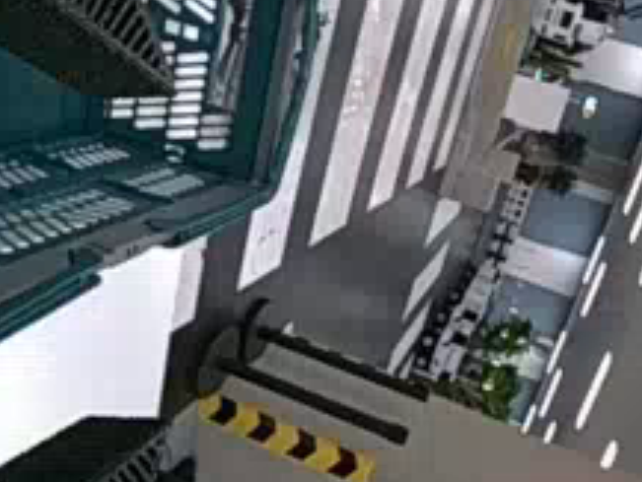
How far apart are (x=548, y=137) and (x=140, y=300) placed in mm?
14502

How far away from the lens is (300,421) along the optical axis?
2848 mm

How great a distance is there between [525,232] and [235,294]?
12826 millimetres

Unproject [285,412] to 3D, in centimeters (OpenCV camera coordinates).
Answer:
(-14.8, 76.3, 286.8)

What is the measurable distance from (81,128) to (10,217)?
6.45 inches

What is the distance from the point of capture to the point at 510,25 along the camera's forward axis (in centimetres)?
665.7

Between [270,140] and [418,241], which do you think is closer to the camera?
[270,140]

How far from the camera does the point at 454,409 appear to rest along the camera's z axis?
320.6cm

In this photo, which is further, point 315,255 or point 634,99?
point 634,99

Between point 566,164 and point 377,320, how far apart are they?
9587mm

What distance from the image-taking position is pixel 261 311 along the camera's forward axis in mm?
3083

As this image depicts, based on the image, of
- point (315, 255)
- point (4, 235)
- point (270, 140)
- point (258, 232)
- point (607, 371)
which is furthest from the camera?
point (607, 371)

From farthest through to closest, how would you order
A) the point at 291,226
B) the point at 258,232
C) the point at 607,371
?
the point at 607,371
the point at 291,226
the point at 258,232

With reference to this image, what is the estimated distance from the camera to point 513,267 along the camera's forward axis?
14.760 metres

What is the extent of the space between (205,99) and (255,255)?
7.871 ft

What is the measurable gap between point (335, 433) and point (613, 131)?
1284.1cm

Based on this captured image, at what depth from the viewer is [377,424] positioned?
2.519m

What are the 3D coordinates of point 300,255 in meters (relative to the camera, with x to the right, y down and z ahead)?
(-0.095, 0.078, 3.369)

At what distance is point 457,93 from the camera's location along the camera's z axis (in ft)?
18.776

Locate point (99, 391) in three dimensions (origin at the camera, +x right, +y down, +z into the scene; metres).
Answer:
(-0.212, 0.147, 0.648)

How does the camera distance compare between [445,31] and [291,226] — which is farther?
[445,31]

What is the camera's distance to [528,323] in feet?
35.072

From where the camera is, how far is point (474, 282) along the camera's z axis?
12382mm
